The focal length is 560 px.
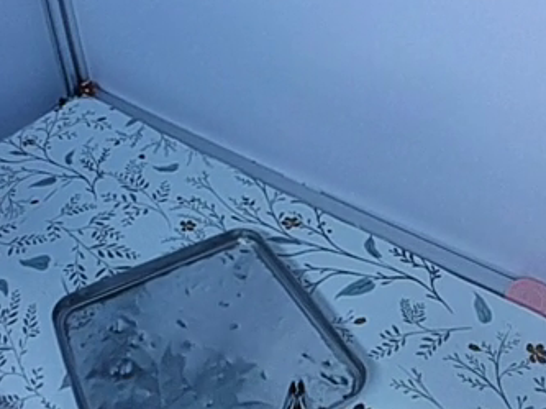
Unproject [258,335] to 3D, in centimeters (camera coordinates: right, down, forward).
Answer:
(-1.1, 9.7, 40.5)

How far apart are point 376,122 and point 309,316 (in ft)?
0.538

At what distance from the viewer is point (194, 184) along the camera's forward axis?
54.5cm

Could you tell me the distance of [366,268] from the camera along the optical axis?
45.0cm

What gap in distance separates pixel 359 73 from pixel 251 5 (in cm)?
11.7

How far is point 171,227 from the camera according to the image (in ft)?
1.641

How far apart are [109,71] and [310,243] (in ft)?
1.255

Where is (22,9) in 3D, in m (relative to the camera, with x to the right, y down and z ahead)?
(-0.326, -0.244, 0.640)

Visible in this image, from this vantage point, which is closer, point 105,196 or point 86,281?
point 86,281

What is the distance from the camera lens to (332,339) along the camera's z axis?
1.303ft

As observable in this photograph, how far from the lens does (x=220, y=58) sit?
530mm

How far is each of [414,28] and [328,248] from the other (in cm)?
19.5

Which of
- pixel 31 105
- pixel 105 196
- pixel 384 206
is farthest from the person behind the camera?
pixel 31 105

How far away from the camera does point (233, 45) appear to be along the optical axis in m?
0.508

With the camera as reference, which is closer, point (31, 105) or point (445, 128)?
point (445, 128)

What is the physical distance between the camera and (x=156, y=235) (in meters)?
0.495

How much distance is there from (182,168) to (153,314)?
0.614 ft

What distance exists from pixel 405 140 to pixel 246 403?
235 mm

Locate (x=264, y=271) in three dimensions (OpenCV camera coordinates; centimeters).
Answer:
(-0.7, 5.4, 45.2)

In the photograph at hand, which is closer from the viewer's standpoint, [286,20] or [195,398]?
[195,398]

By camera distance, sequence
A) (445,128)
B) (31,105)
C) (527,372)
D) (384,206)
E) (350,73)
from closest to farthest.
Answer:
(527,372) < (445,128) < (350,73) < (384,206) < (31,105)

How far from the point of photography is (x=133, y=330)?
41.2 cm

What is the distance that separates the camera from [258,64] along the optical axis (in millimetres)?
499
